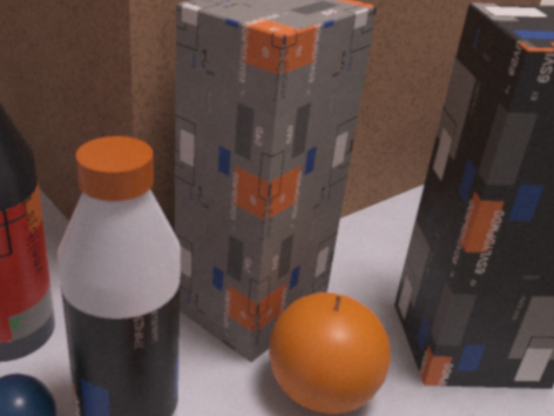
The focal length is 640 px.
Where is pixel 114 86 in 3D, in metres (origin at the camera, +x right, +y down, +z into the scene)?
(-0.089, -0.067, 0.342)

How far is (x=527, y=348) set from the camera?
1.179ft

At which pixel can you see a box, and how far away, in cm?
(529, 188), 30.3 cm

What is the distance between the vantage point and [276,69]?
27.6 centimetres

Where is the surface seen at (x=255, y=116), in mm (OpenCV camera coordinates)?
(-10, -42, 294)

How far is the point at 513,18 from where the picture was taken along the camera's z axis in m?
0.303

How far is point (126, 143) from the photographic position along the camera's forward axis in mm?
253

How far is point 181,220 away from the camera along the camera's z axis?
0.361 metres

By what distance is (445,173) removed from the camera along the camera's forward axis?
347 mm

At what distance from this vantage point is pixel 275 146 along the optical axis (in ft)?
0.971

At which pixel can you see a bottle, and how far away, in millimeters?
(121, 302), 253 millimeters

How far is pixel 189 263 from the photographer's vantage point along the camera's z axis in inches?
14.65
